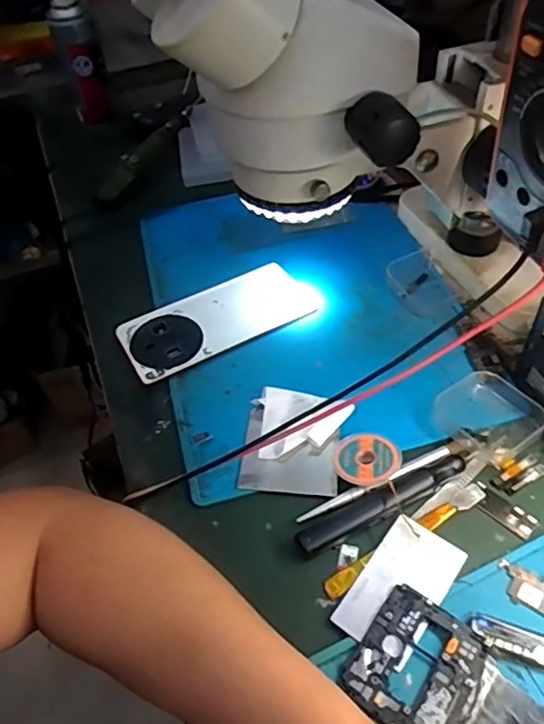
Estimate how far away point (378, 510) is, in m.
0.360
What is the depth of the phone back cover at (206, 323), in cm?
49.2
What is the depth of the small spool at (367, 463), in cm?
38.4
